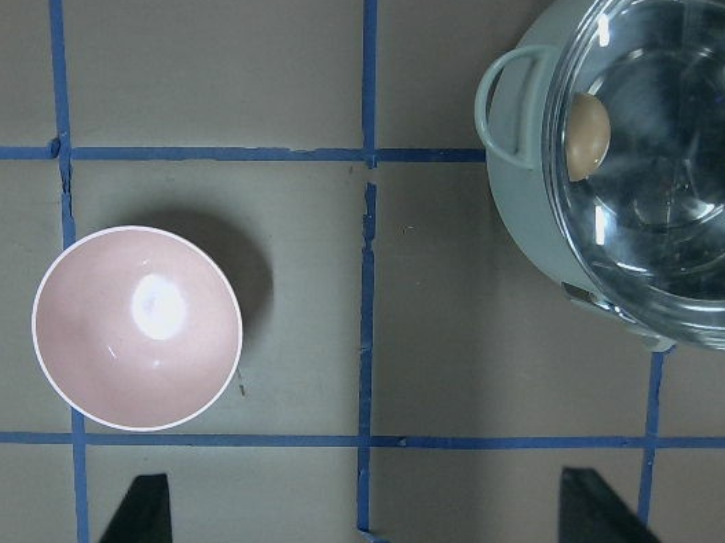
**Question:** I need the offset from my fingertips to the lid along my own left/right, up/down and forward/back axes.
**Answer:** That's 22.8 cm right, 12.0 cm up and 32.0 cm forward.

